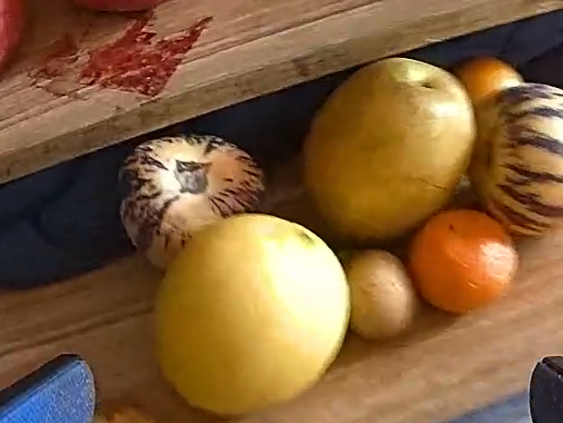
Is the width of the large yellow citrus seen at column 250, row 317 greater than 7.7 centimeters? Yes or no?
no
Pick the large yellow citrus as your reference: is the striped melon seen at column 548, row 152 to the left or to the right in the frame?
right
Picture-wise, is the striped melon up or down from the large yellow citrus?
up
